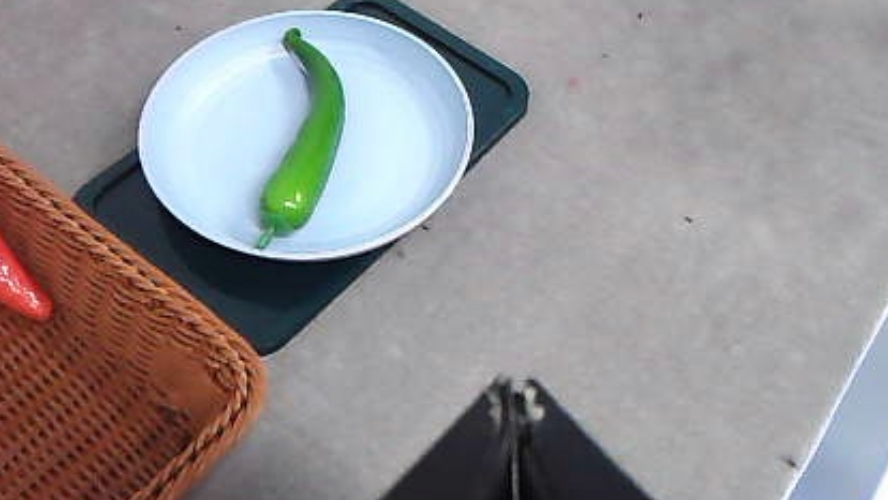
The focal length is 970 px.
For the plate seen at (226, 108) versus the basket seen at (1, 449) in the camera frame, the vertical direction is up.
Taking the tray seen at (269, 301) as reference, the basket seen at (1, 449) appears on the left side in the photo.
Toward the tray seen at (269, 301), the basket seen at (1, 449) must move in the image in this vertical direction: up.
With respect to the plate seen at (226, 108), the basket seen at (1, 449) is positioned to the left in the frame.
